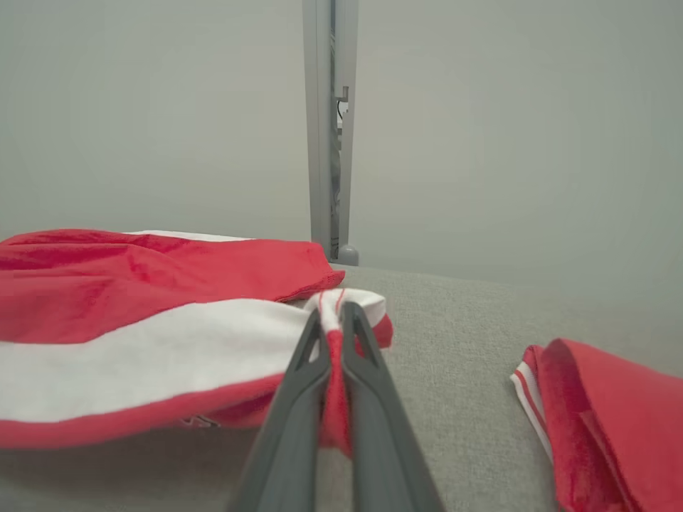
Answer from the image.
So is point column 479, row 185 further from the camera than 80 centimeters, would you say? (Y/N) N
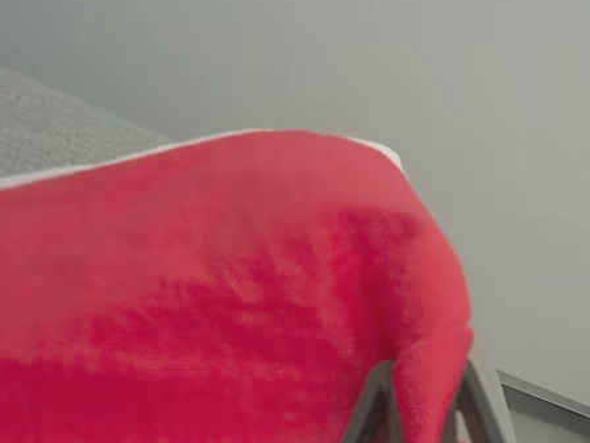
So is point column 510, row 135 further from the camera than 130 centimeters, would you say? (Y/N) N
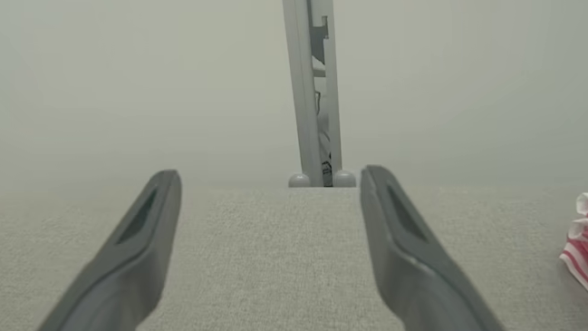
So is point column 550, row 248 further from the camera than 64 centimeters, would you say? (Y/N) N
